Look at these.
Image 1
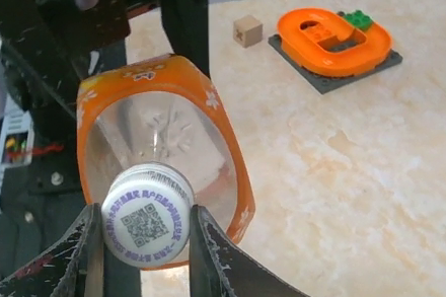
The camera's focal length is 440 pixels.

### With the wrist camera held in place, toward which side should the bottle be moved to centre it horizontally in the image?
Right

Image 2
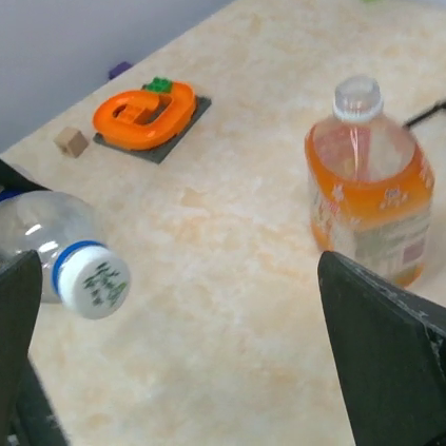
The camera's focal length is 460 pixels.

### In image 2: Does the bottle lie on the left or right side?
Right

